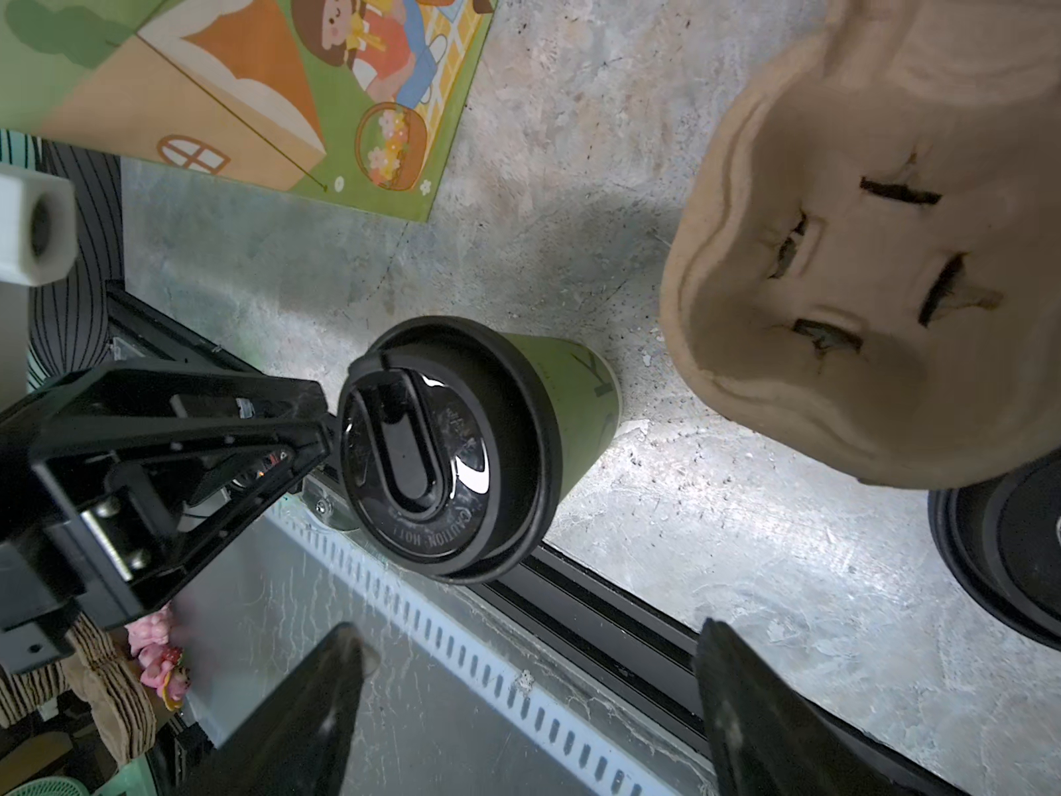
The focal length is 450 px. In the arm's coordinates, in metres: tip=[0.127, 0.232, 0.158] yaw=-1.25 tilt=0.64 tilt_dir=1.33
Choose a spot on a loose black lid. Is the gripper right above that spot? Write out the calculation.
Loose black lid: pixel (1058, 551)
Where the gripper would land: (686, 460)
Gap right in the image ≈ 0.122 m
Gap up in the image ≈ -0.007 m
Image right, in the arm's axes = (cos(yaw), sin(yaw)) = (cos(-1.25), sin(-1.25)) = (0.315, -0.949)
Image up, in the arm's axes = (-sin(yaw), cos(yaw)) = (0.949, 0.315)
Move = gap right × image right + gap up × image up = 0.122 × (0.315, -0.949) + (-0.007) × (0.949, 0.315) = (0.032, -0.118) m
New position = tip + move = (0.127, 0.232) + (0.032, -0.118) = (0.159, 0.114) m
Distance to move = √(0.032² + (-0.118)²) = 0.122 m
Lined up (within 0.02 m)? 0.122 ≥ 0.02, so no
